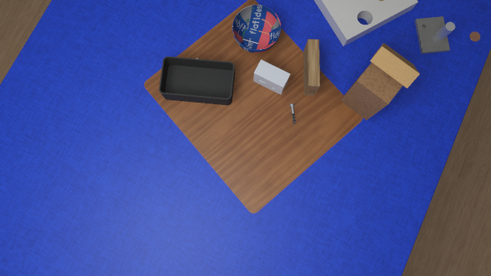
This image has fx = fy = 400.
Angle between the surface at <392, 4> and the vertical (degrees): 90
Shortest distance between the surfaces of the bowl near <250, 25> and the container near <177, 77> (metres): 0.039
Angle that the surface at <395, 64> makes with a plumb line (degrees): 59
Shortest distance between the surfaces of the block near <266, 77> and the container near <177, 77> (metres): 0.041
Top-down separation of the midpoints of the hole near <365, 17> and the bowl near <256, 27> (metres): 0.232
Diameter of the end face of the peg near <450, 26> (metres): 0.019
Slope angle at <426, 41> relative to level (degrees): 0
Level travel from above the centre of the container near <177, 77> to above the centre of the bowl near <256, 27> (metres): 0.161
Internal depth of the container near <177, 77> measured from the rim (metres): 0.043
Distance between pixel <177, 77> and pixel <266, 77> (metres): 0.195
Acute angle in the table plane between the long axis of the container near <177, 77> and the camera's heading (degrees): 84
